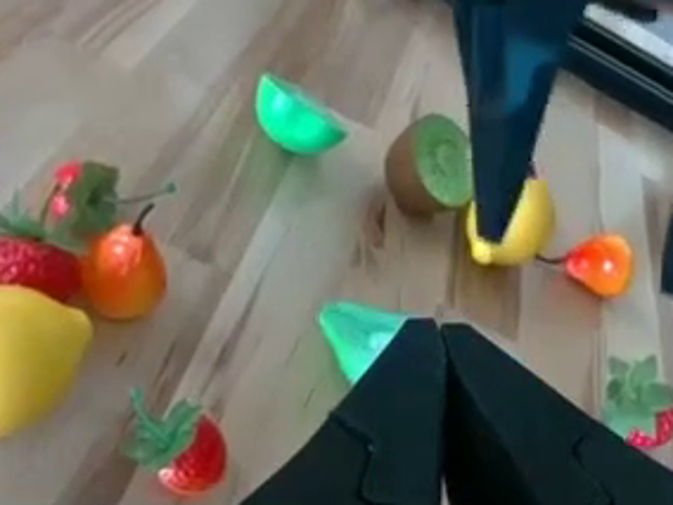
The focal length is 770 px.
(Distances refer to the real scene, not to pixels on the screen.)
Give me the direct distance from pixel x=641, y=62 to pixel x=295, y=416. 469 millimetres.
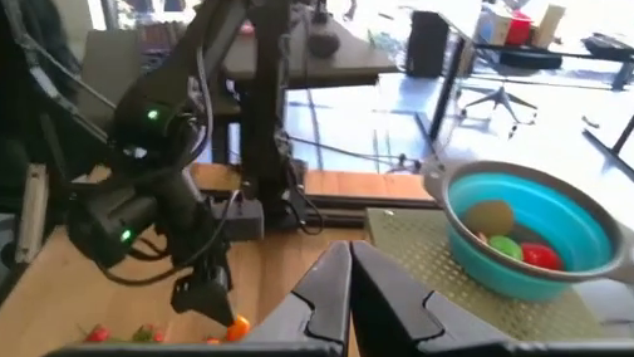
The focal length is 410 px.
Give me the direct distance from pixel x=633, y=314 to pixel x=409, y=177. 1550 millimetres.
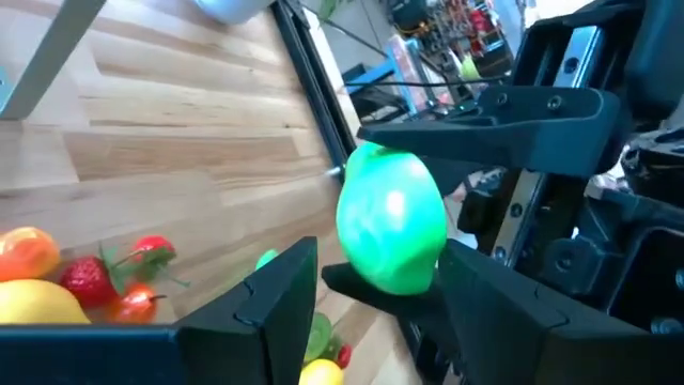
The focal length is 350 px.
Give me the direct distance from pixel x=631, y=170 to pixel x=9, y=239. 363 millimetres.
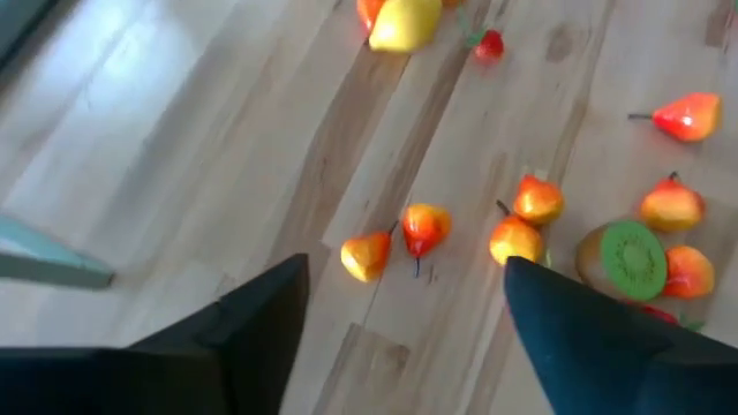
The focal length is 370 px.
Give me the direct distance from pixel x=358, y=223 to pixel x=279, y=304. 191 millimetres.
